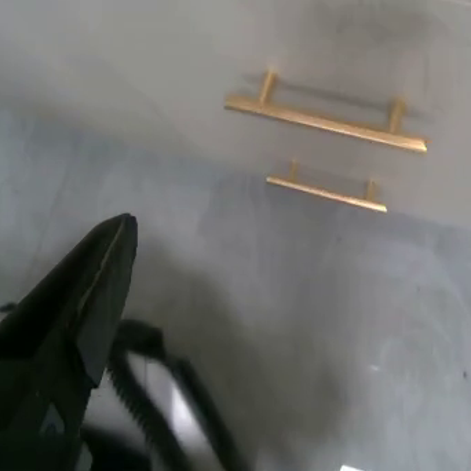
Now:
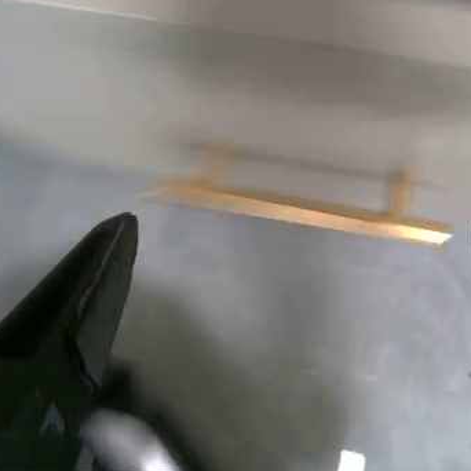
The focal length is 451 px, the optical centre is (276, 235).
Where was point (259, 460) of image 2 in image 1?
[265, 430]
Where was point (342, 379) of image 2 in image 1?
[346, 365]
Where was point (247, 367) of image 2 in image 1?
[263, 345]
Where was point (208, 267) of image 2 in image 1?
[238, 254]
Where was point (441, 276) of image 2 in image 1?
[446, 282]
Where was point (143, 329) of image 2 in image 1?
[176, 303]
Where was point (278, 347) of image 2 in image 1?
[292, 331]
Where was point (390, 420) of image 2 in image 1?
[387, 408]
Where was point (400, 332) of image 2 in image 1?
[403, 329]
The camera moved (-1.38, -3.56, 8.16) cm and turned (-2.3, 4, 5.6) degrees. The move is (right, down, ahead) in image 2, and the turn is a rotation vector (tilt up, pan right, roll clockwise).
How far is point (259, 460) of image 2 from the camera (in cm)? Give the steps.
In image 1: (265, 430)
Lens distortion: small
Corrected for the turn = (265, 430) rotated by (2.3, -4, -5.6) degrees = (252, 411)
Parallax in y = 411 - 460 = -49 px
Pixels from centre = 411 - 235 = 176 px
Depth = (focal length · move down - pixels from centre · move ahead) / parallax = (451 · (-3.56) - 176 · 8.16) / (-49) = (-1605.56 - 1436.16) / (-49) = -3041.72 / (-49) = 62.1 cm
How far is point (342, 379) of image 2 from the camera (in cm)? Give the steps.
In image 1: (346, 365)
Lens distortion: small
Corrected for the turn = (346, 365) rotated by (2.3, -4, -5.6) degrees = (325, 339)
Parallax in y = 339 - 379 = -40 px
Pixels from centre = 339 - 235 = 104 px
Depth = (focal length · move down - pixels from centre · move ahead) / parallax = (451 · (-3.56) - 104 · 8.16) / (-40) = (-1605.56 - 848.64) / (-40) = -2454.2 / (-40) = 61.4 cm
